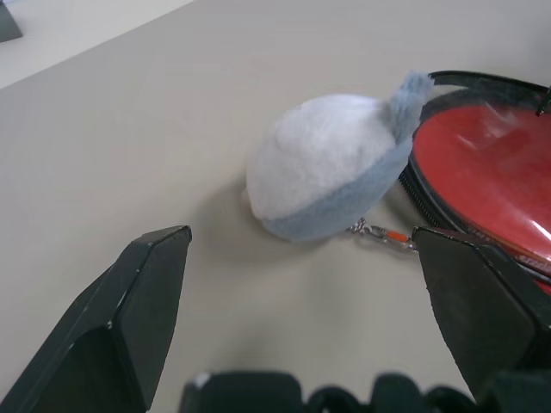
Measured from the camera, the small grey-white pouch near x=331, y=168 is 14 centimetres away.
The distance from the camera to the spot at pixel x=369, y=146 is 14 centimetres.
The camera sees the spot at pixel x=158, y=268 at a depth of 8 centimetres.
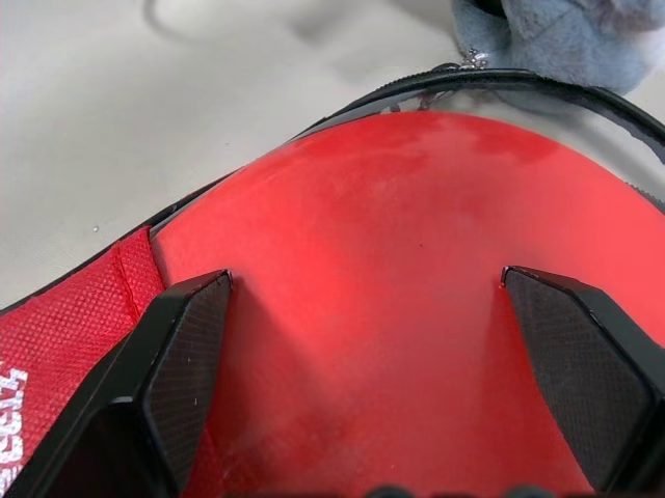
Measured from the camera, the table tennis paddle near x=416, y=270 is 10 centimetres away.
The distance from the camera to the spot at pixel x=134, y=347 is 7 centimetres.
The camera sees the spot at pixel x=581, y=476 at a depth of 8 centimetres.
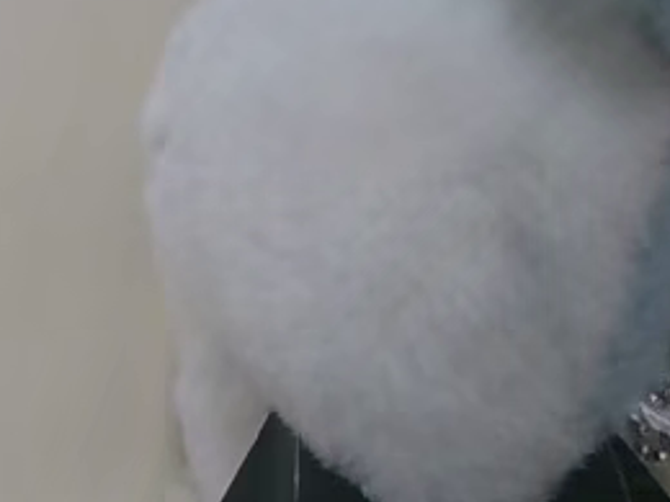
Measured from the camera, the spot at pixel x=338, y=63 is 8 centimetres away.
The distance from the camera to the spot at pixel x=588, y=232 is 7 centimetres.
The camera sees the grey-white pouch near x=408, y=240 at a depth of 7 centimetres.
